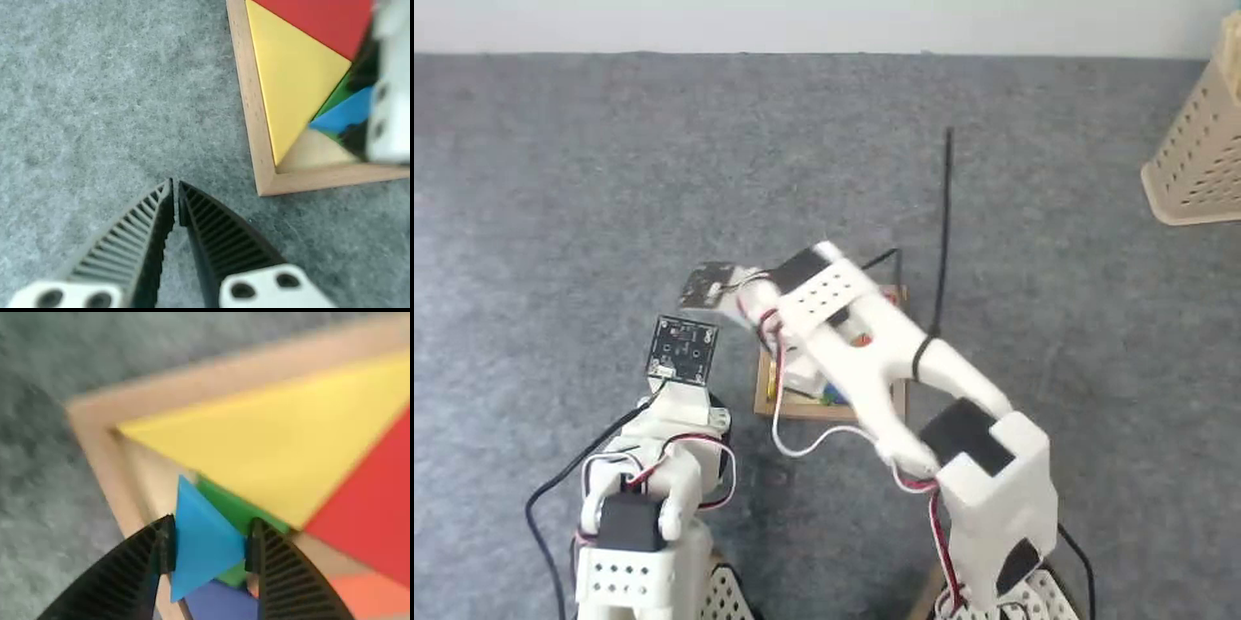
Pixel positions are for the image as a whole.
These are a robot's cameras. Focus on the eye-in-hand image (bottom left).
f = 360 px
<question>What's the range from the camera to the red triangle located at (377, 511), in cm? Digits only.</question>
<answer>12.3</answer>
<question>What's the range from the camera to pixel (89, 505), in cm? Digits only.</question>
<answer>13.4</answer>
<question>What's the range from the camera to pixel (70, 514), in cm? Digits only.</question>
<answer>13.6</answer>
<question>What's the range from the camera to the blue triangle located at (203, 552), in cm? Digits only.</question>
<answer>11.4</answer>
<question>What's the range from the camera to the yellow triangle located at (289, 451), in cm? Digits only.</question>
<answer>11.4</answer>
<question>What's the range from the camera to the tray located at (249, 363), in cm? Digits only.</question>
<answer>10.2</answer>
